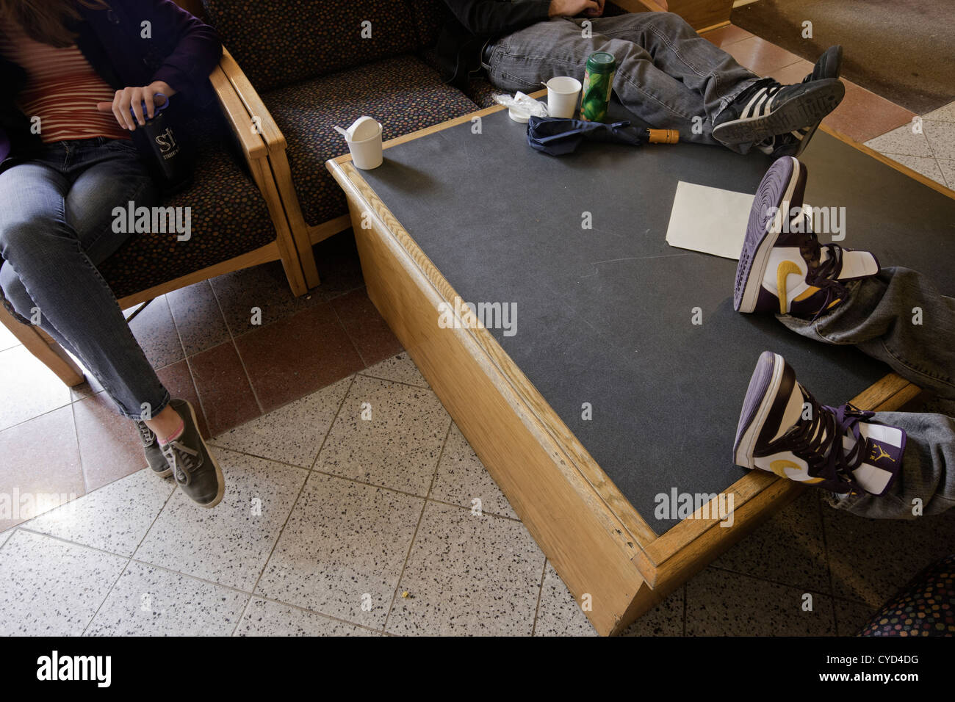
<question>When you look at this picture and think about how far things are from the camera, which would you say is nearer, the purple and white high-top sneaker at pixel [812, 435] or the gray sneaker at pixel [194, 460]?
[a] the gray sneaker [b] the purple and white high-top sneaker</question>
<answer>b</answer>
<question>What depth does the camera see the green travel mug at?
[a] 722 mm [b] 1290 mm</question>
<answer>b</answer>
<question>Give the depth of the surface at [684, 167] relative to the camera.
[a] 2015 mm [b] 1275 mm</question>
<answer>b</answer>
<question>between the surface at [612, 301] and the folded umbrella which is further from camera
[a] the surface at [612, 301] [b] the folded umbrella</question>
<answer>b</answer>
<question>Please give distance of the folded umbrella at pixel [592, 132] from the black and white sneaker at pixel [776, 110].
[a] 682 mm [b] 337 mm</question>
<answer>b</answer>
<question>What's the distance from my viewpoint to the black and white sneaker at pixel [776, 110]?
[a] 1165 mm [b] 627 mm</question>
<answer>a</answer>
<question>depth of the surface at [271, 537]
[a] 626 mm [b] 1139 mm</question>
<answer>b</answer>
